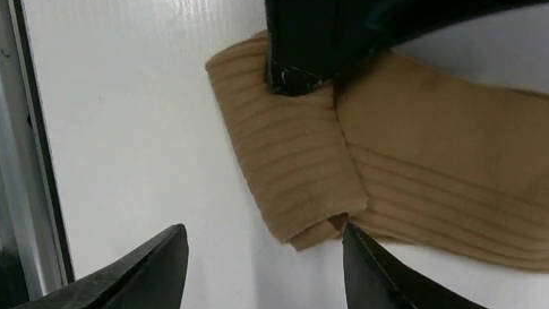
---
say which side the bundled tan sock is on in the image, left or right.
Right

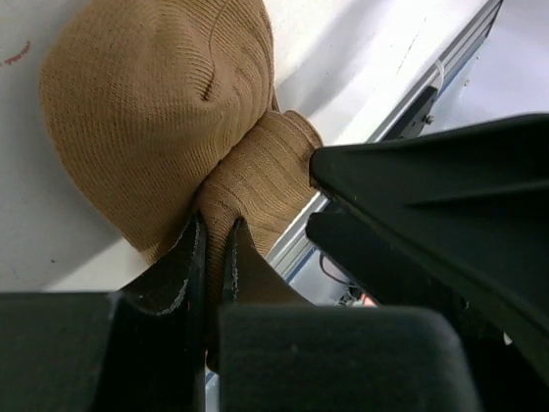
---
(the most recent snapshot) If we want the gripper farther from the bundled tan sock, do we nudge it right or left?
Right

